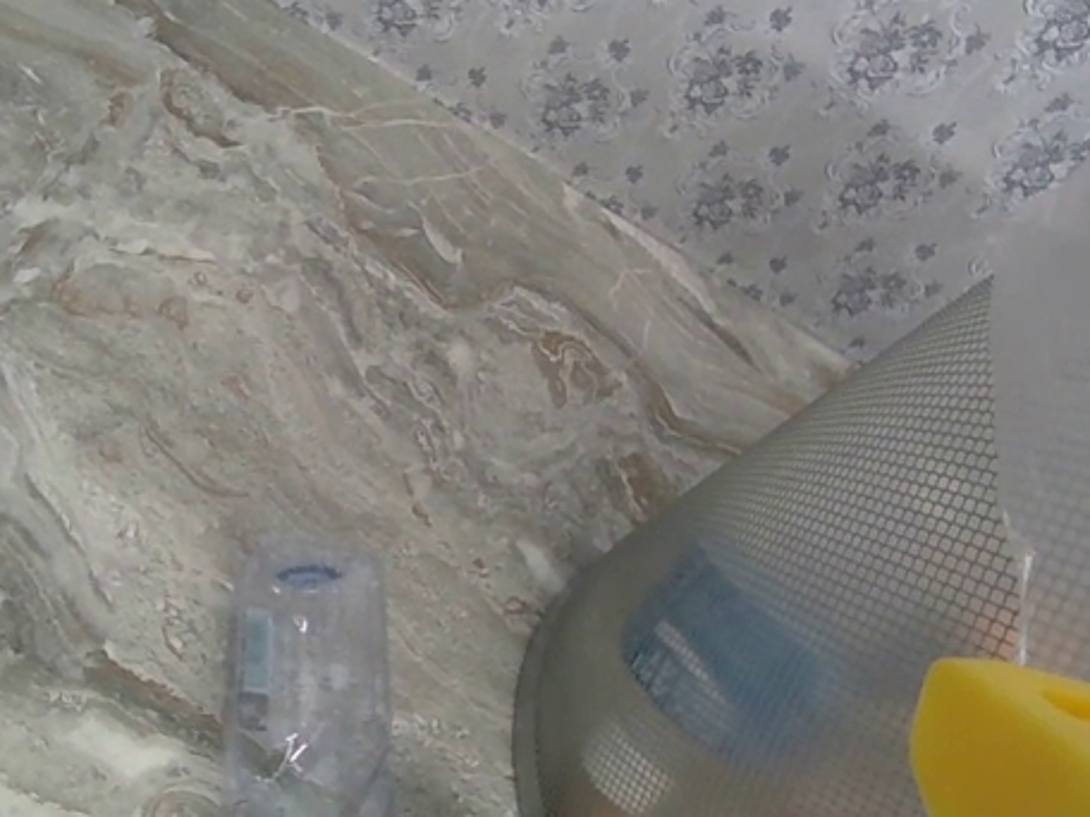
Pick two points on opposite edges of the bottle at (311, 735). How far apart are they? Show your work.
Real size ≈ 6.1 cm
Edges: (225, 735), (388, 735)
Apparent size = 388 - 225 = 163 px
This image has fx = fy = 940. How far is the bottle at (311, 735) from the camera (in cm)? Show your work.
Depth = focal length × real size / apparent size = 940 × 6.1 / 163 = 35.2 cm
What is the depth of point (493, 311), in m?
0.495
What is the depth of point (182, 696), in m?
0.330
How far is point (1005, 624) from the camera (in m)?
0.201
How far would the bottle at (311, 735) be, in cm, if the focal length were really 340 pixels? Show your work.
Depth = focal length × real size / apparent size = 340 × 6.1 / 163 = 12.7 cm
